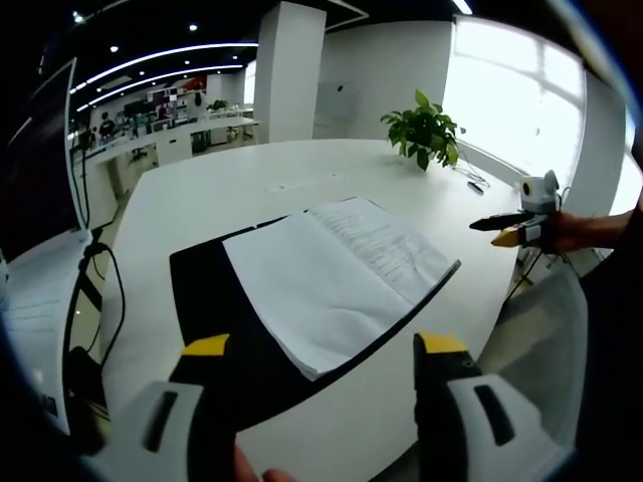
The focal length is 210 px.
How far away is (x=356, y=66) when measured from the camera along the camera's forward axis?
238.6cm

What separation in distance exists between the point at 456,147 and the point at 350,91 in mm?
2620

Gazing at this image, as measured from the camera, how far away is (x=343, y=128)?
308.4 cm

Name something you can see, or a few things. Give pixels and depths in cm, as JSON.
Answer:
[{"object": "folder", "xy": [217, 301], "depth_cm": 26.5}, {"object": "potted plant", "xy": [423, 132], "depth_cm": 77.3}]

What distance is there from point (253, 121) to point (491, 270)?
260.3 cm

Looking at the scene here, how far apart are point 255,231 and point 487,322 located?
0.464 metres

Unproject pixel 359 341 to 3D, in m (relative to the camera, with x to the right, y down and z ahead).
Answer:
(0.044, 0.125, 0.239)

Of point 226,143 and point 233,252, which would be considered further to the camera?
point 226,143

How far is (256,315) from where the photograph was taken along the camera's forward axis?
0.844 ft

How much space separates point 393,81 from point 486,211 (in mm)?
2506

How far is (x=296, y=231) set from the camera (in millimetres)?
405

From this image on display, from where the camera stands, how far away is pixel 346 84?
2.617 metres

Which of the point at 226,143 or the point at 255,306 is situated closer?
the point at 255,306

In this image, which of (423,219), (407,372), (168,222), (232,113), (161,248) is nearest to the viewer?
(407,372)

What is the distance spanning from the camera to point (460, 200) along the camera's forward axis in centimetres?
67.8

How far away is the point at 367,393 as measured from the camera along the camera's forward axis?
0.190 meters

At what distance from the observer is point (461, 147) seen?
1.866 metres

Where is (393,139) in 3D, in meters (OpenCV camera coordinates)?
(0.336, -0.495, 0.905)
